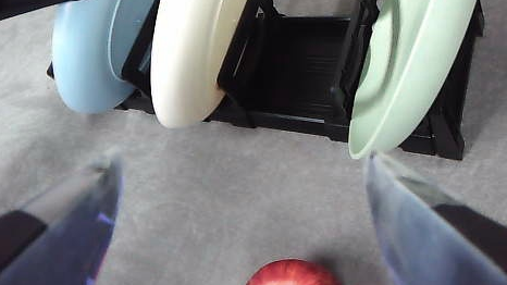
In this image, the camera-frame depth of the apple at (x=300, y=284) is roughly 31.9 cm.
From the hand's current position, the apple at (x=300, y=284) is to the right.
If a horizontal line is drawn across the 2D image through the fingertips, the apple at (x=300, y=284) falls below it.
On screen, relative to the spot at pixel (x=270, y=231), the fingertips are higher.
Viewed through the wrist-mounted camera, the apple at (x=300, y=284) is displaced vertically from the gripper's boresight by 17.2 cm down.
